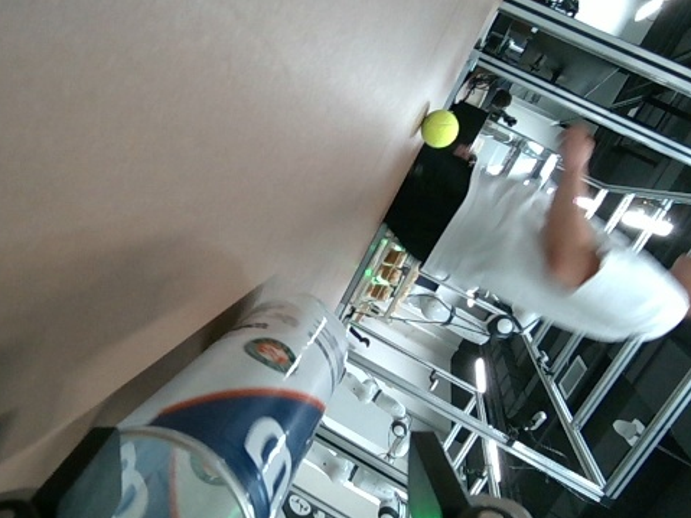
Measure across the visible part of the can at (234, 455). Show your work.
Actual span ≈ 6.1 cm
Opposite edges: (136, 412), (290, 481)
Span in pixels = √((290 − 136)² + (481 − 412)²) = 169 px
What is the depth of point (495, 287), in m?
1.422
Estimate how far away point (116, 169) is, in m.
0.128
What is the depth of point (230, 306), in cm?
31.8
